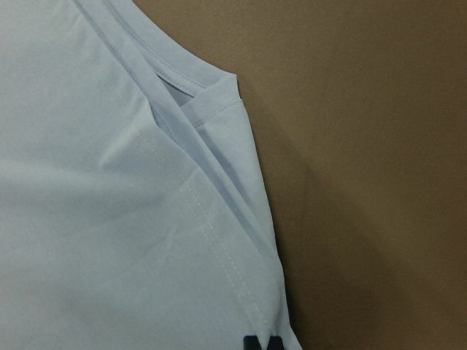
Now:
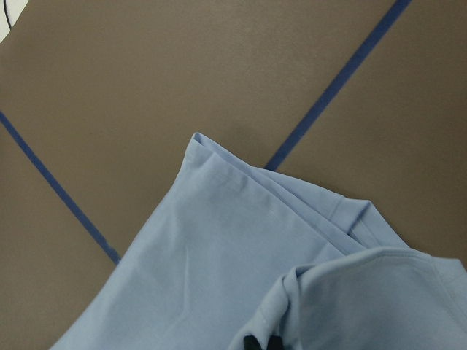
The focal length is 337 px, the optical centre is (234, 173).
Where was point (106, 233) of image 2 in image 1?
out of view
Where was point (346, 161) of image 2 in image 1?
out of view
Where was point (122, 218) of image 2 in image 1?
out of view
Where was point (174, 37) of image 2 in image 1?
out of view
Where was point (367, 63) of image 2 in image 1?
out of view
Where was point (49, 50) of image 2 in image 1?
out of view
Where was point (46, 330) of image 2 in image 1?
out of view
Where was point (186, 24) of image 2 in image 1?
out of view
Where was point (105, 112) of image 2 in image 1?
out of view
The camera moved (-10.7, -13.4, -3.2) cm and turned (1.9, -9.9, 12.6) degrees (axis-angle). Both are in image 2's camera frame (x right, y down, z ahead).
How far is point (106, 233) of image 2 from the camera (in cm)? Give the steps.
Same point in image 1: out of view, so can't triangulate
Depth by eye ≈ 35.0 cm
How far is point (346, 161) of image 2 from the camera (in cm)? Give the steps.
Same point in image 1: out of view, so can't triangulate
Depth by eye ≈ 27.1 cm
